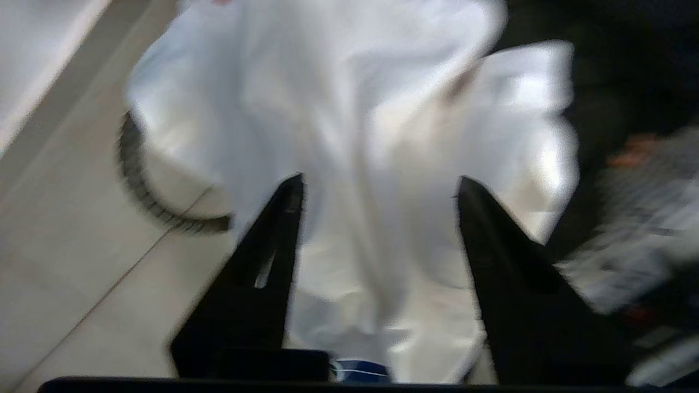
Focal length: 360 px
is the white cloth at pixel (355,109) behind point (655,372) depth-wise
no
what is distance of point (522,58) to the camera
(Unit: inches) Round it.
7 in
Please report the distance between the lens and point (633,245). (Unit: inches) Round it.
11 in
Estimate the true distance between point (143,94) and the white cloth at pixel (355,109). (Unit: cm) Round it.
13 cm
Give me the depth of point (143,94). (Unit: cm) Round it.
21 cm
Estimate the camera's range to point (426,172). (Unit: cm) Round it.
17 cm
